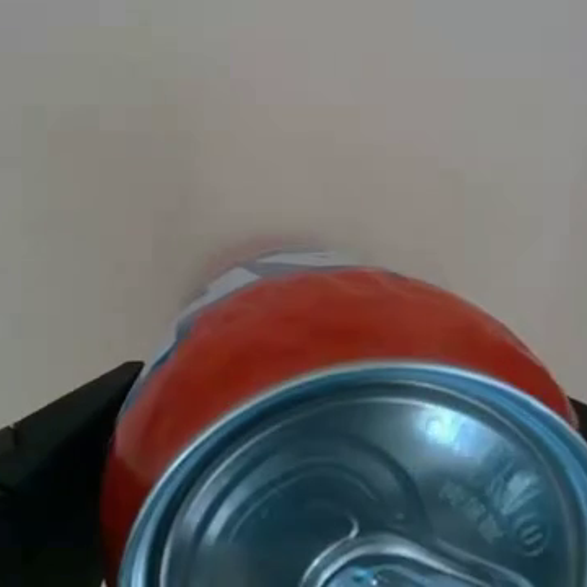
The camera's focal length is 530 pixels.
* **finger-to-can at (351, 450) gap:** 4.4 centimeters.
